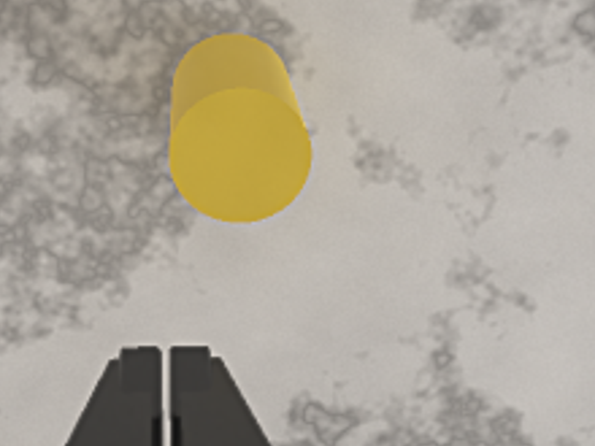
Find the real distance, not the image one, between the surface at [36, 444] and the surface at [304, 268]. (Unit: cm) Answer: 9.4 cm.
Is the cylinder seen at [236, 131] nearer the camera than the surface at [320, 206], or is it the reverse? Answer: The cylinder seen at [236, 131].
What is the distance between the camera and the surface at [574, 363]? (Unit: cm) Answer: 31.8 cm.
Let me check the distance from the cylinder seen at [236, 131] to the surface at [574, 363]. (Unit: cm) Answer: 13.9 cm.
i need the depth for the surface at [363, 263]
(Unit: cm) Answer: 30.1 cm.
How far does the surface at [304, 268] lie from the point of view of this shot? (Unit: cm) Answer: 30.0 cm.
